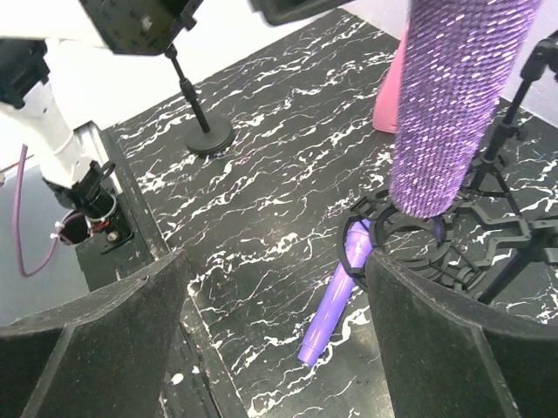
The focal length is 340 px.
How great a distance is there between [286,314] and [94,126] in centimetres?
70.1

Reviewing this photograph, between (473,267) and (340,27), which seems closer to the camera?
(473,267)

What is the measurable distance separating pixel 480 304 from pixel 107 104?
95.4 centimetres

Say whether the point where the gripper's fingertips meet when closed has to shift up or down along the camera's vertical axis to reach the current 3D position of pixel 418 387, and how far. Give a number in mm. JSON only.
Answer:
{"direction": "down", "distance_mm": 28}

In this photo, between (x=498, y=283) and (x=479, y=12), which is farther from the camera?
(x=498, y=283)

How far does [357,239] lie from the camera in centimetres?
51.4

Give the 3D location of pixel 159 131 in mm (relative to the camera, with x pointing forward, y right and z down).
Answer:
(804, -282, -192)

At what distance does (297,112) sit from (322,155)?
14.0cm

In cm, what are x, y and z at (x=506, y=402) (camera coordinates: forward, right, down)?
(6.0, 4.1, 3.4)

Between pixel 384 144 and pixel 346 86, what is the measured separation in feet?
0.65

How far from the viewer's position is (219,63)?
916 millimetres

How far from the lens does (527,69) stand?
36.5cm

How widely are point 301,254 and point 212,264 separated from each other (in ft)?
0.50

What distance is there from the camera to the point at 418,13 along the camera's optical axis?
11.1 cm

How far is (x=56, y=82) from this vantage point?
2.506ft

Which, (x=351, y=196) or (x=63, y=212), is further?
(x=63, y=212)

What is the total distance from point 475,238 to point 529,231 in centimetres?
36.1

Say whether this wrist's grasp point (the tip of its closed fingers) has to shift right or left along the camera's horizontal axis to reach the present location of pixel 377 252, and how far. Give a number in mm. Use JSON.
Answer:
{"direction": "right", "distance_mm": 41}

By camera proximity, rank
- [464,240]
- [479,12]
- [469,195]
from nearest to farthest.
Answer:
[479,12] < [464,240] < [469,195]

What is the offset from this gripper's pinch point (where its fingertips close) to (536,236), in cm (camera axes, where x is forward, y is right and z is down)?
(5.5, 15.7, -0.5)

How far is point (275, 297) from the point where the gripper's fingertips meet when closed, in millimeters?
400

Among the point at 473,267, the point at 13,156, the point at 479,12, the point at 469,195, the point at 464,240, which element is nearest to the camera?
the point at 479,12

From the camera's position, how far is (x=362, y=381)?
0.45 metres

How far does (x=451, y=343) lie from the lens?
0.244ft

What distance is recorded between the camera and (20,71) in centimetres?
37.7

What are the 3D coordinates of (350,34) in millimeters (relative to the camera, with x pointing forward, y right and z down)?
(876, 184, -460)

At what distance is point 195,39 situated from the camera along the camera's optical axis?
33.72 inches
